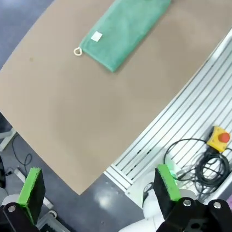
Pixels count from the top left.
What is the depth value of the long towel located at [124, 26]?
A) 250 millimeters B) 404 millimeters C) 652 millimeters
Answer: C
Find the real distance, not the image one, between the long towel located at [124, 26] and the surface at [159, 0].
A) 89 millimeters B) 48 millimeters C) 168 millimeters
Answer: C
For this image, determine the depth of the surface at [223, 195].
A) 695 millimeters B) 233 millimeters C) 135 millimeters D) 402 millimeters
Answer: A
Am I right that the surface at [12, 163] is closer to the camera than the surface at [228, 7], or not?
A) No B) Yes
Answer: A
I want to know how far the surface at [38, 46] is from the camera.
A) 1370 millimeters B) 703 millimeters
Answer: B
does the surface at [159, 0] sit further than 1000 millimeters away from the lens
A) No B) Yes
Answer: A
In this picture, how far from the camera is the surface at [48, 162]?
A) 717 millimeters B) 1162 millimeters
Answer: A
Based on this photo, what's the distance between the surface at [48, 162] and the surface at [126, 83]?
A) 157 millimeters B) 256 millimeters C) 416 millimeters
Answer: C
